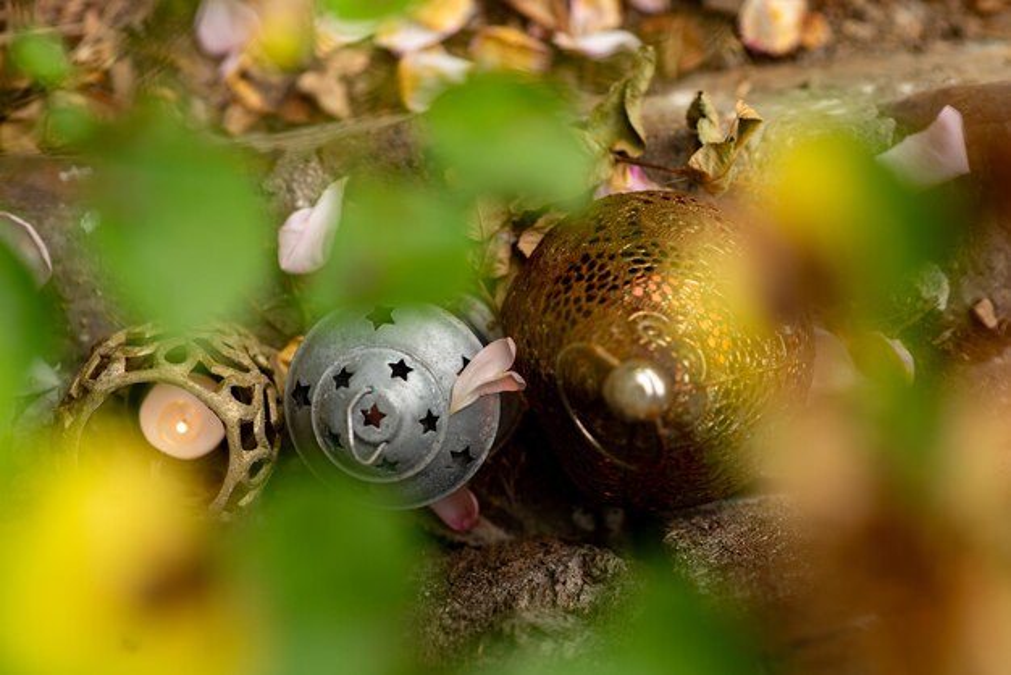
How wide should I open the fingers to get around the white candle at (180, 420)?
Roughly 1.5 inches.
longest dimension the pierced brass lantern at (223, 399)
Roughly 3.5 inches.
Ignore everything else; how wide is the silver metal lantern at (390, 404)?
Roughly 3.5 inches.
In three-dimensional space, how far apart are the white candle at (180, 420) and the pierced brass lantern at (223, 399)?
Roughly 1.4 inches.
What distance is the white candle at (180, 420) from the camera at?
Roughly 27.3 inches.
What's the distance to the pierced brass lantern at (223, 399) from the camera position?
Roughly 26.3 inches.
